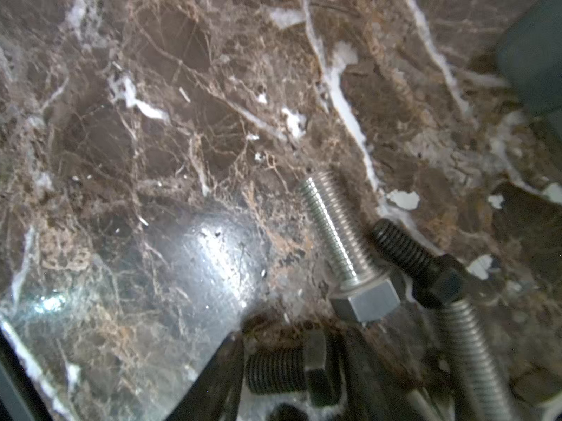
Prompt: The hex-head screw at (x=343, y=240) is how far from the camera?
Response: 8.2 centimeters

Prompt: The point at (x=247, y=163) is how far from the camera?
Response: 10.2 centimeters

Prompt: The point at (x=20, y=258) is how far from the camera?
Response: 11.5 centimeters

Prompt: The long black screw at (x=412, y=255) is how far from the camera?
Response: 8.1 centimeters

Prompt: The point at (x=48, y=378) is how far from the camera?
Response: 11.4 centimeters

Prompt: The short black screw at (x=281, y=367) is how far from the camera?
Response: 9.2 centimeters

